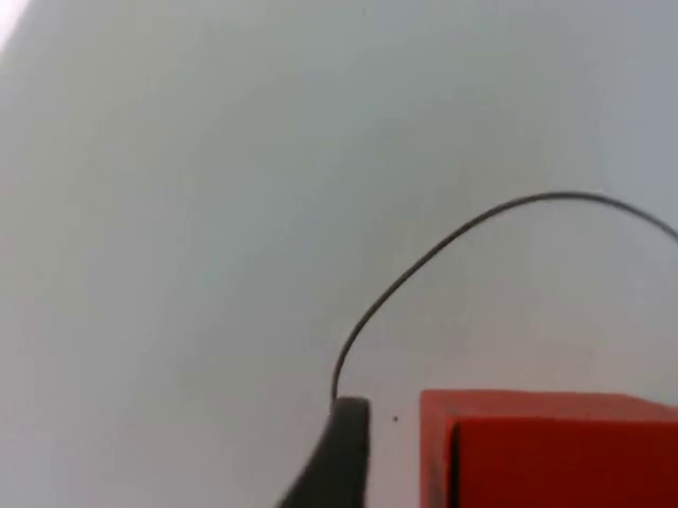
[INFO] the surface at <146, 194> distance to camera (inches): 7
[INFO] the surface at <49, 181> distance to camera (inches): 7
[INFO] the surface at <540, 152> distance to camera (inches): 7
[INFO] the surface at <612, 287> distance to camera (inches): 6
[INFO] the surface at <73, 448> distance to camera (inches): 6
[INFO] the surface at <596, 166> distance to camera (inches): 6
